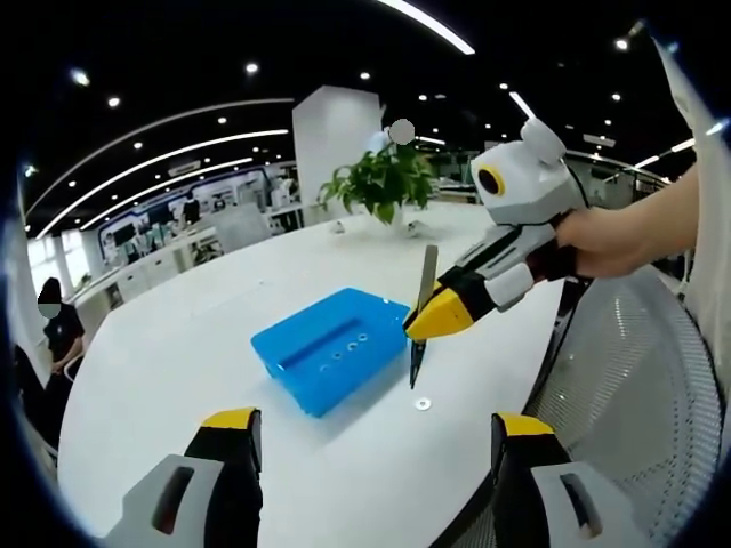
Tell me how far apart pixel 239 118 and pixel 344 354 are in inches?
183.80

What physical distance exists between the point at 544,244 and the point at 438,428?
0.593 feet

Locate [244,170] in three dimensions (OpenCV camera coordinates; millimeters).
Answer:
(-2887, -2721, 4033)

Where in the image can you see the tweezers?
(428, 271)

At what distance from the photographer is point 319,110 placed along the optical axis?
92.80 inches

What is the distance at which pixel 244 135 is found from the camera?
10.954 feet

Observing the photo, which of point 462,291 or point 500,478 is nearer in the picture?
point 500,478

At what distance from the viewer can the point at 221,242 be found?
53.13 inches

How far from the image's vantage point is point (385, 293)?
0.449 meters

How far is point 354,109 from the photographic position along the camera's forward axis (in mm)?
2468

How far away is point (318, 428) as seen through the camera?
0.679 feet

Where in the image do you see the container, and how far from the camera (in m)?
(331, 347), 0.316 m

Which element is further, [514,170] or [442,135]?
[442,135]

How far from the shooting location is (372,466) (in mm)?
170

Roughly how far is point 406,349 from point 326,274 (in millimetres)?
332

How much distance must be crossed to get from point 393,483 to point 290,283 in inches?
18.85

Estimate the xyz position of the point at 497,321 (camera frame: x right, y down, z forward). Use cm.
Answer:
(18.0, 3.6, 33.8)

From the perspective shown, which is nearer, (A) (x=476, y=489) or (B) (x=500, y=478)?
(B) (x=500, y=478)

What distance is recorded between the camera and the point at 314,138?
2.638m
